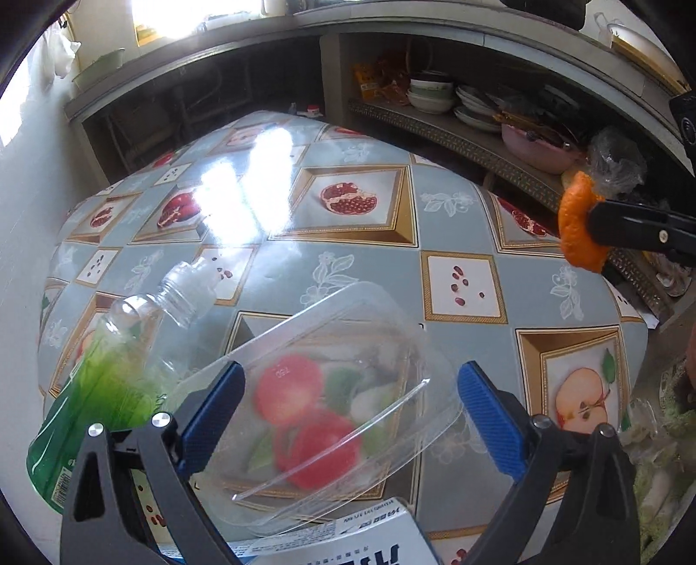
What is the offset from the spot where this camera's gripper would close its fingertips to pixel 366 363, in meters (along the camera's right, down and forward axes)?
(0.012, 0.010, 0.034)

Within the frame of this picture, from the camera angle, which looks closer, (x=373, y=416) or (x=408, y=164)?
(x=373, y=416)

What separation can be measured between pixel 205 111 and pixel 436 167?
1261mm

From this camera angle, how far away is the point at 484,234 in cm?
22.4

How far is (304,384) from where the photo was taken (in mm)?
158

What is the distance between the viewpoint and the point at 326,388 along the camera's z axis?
0.156m

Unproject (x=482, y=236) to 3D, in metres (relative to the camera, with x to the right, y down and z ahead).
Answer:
(0.124, -0.053, 0.223)

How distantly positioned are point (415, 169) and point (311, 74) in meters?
1.104

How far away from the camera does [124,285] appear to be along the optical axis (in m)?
0.209

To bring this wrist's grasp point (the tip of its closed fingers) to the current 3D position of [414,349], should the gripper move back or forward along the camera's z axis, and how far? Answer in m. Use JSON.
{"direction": "forward", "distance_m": 0.038}

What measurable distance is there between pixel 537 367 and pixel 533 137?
553 mm

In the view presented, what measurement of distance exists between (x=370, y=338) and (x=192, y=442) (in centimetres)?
12.9

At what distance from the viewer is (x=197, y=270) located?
0.158m

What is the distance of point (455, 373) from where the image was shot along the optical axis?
0.157 meters

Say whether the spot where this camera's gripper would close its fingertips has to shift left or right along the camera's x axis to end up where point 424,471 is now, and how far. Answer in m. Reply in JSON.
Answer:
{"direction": "right", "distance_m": 0.044}

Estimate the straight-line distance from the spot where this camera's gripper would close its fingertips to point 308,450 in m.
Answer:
0.060

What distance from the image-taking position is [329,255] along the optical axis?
0.714 feet

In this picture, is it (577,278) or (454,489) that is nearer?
(454,489)

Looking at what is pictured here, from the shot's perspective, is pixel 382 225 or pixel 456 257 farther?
pixel 382 225

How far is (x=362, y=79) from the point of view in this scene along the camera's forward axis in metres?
0.786

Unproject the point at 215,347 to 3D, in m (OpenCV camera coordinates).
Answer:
(-0.095, 0.039, 0.173)

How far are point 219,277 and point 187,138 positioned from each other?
4.203 ft

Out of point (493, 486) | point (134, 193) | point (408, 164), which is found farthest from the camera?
point (134, 193)

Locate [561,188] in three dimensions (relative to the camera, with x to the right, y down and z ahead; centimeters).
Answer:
(55.3, -27.1, 49.0)

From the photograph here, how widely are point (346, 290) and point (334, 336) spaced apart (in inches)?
1.51

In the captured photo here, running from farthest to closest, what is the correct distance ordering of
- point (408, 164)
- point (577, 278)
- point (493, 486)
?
point (408, 164) → point (577, 278) → point (493, 486)

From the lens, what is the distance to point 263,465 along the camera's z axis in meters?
0.128
